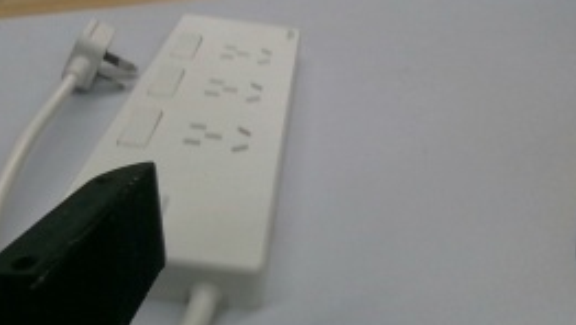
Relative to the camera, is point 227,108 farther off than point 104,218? yes
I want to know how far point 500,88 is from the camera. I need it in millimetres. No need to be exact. 356
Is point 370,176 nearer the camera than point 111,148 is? no
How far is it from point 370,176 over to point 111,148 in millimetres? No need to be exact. 134
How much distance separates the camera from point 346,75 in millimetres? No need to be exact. 348
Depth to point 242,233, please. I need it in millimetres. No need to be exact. 195
